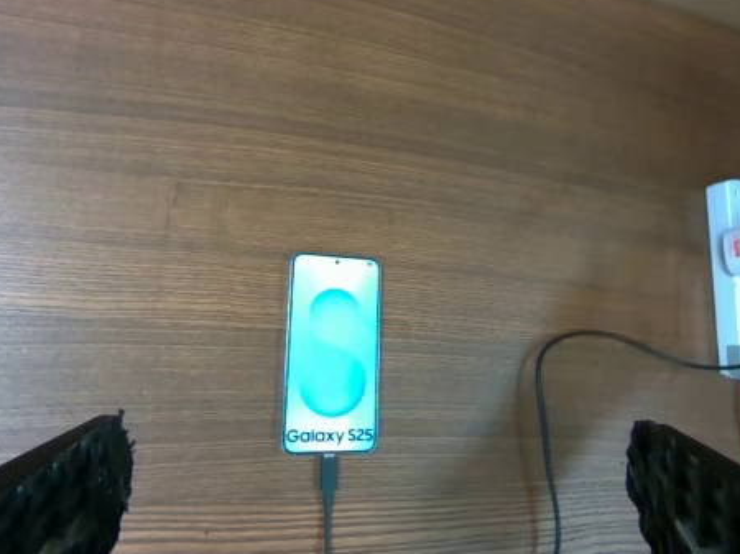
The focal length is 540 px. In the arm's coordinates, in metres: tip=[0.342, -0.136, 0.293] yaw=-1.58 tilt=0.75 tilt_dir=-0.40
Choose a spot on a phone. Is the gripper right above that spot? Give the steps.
Phone: at (331, 392)
Where the gripper would land: (242, 395)
Error right in the image: about 0.063 m
Error up in the image: about 0.003 m
Image right, in the arm's axes = (cos(yaw), sin(yaw)) = (cos(-1.58), sin(-1.58)) = (-0.009, -1.000)
Image up, in the arm's axes = (-sin(yaw), cos(yaw)) = (1.000, -0.009)
Move = error right * image right + error up * image up = 0.063 * (-0.009, -1.000) + 0.003 * (1.000, -0.009) = (0.002, -0.063) m
Goal = tip + move = (0.342, -0.136) + (0.002, -0.063) = (0.344, -0.199) m
Length of the move = sqrt(0.002^2 + (-0.063)^2) = 0.063 m
Lined up (within 0.02 m)? 0.063 >= 0.02, so no
